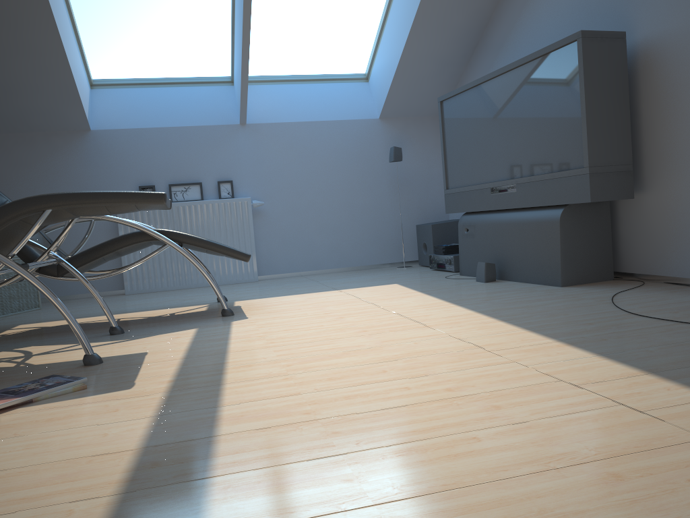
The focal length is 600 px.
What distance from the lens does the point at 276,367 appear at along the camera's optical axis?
214 cm

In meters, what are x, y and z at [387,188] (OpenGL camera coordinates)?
(0.43, 0.71, -6.07)

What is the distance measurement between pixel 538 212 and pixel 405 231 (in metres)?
2.41

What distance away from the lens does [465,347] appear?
7.25 feet

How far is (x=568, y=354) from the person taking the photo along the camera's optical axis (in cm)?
199

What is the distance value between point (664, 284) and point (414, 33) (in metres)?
2.90

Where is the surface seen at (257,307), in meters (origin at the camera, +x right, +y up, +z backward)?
(-0.56, -0.31, -3.82)

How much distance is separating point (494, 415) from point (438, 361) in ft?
1.88

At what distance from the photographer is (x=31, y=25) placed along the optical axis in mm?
4259

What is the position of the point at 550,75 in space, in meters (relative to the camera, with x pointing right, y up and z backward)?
(1.24, 1.10, -3.60)

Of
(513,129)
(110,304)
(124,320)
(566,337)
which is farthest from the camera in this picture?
(110,304)

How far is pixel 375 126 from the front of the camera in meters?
6.01

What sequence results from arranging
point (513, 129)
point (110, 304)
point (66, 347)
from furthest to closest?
point (110, 304) > point (513, 129) > point (66, 347)

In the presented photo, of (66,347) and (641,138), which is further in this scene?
(641,138)

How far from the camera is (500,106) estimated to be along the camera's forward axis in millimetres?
4099

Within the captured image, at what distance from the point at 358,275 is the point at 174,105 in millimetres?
2370

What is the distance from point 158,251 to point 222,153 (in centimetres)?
237

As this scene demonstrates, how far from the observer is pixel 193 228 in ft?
18.1

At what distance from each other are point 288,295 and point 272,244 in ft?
5.02

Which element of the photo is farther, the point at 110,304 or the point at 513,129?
the point at 110,304

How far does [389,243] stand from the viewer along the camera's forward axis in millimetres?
6094

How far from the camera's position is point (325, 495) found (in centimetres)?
110

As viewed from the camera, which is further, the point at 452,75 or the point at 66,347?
the point at 452,75
